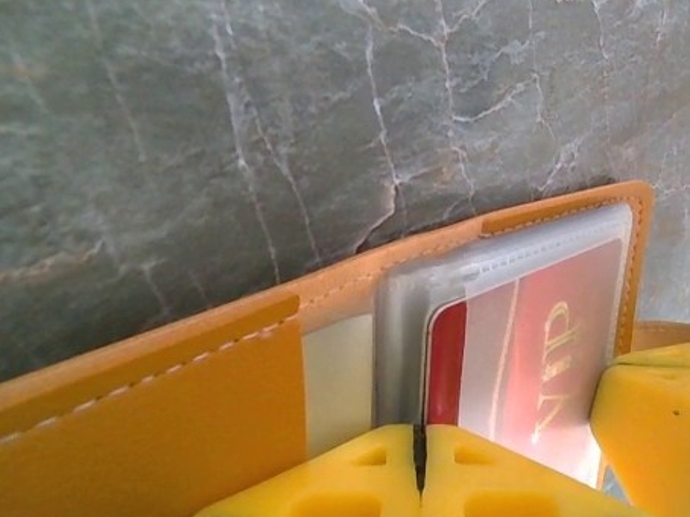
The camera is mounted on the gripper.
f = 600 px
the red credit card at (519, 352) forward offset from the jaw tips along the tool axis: 0.018 m
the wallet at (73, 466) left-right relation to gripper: left
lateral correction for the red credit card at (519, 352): right
